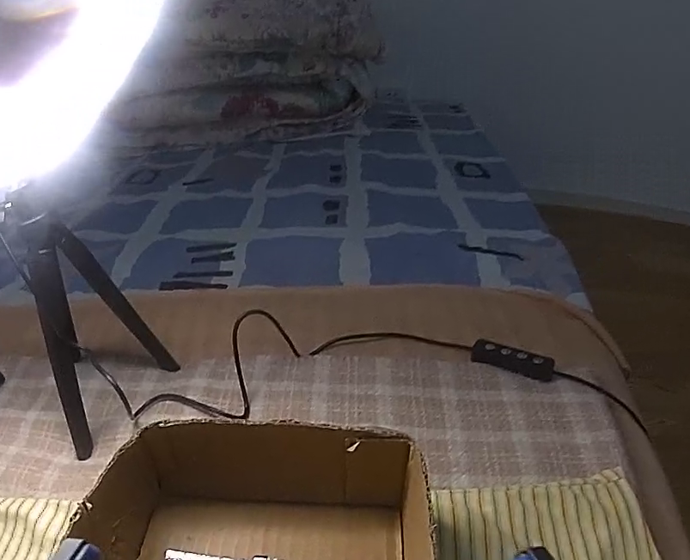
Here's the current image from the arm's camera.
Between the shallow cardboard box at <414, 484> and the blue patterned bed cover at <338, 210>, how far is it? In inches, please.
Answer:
20.6 in
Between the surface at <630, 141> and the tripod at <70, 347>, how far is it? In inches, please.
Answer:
66.4 in
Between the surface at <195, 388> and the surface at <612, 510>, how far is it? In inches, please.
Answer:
12.6 in
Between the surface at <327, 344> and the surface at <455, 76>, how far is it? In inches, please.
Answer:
49.2 in
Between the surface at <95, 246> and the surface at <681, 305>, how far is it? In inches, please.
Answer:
50.8 in
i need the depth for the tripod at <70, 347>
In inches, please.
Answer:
13.6 in
